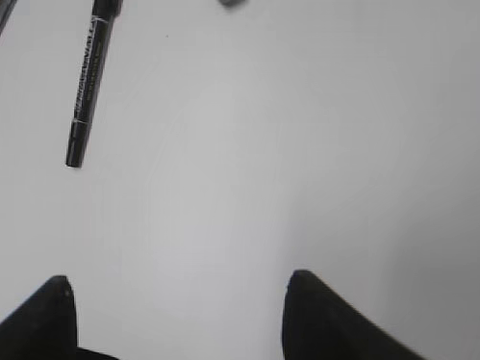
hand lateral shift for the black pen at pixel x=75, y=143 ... 0.06 meters to the left
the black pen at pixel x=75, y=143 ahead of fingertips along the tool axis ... 0.18 meters
